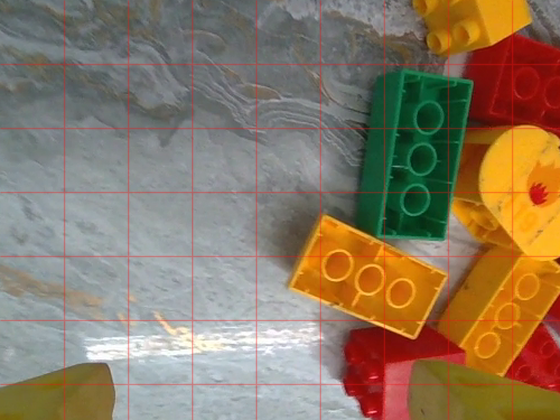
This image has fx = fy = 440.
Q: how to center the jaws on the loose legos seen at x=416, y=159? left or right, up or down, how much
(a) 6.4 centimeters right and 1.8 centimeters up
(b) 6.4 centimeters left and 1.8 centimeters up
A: (a)
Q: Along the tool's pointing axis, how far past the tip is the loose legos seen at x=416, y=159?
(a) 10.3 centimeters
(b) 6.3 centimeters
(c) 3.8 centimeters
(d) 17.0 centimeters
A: (a)
